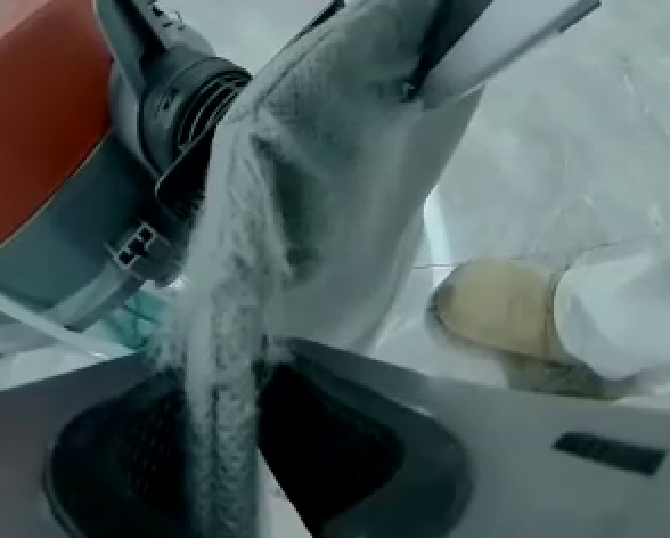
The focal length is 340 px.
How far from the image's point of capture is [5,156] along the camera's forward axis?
88mm

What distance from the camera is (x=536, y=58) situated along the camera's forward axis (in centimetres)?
60.5

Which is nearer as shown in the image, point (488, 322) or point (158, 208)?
point (158, 208)

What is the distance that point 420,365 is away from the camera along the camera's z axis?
0.463m

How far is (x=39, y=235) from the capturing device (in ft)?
0.381

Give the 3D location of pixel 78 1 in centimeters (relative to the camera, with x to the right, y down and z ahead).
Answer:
(-9.8, -10.3, 8.3)

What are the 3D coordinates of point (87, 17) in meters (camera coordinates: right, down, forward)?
(-0.096, -0.098, 0.088)

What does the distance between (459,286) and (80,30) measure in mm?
476

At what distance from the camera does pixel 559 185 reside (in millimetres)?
523

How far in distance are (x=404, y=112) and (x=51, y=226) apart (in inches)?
6.17

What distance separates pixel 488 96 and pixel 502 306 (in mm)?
380

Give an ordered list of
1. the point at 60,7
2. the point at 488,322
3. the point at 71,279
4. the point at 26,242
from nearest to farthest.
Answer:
the point at 60,7, the point at 26,242, the point at 71,279, the point at 488,322

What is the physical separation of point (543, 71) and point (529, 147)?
0.674 ft

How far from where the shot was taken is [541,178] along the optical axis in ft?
1.732

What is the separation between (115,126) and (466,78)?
0.139m

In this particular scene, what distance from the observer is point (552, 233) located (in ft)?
1.651

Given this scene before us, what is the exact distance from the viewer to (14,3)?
0.258 feet

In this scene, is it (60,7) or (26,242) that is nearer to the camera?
(60,7)

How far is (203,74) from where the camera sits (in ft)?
0.356

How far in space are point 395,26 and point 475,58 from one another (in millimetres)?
28

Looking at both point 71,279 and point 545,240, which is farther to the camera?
point 545,240

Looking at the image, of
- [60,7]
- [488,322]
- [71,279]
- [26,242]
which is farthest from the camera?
[488,322]

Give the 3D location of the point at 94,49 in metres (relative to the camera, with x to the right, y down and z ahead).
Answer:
(-0.094, -0.086, 0.096)
